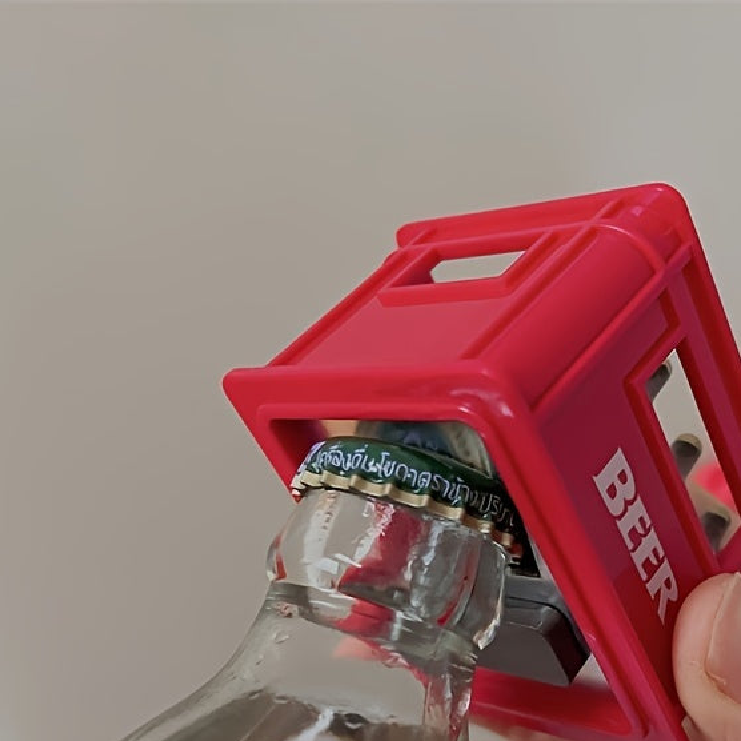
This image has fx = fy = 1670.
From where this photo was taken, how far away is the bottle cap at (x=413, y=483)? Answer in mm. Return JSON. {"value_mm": 214}
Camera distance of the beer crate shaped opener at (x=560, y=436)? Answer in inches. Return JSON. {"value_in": 8.3}
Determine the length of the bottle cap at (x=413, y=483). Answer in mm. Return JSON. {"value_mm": 29}
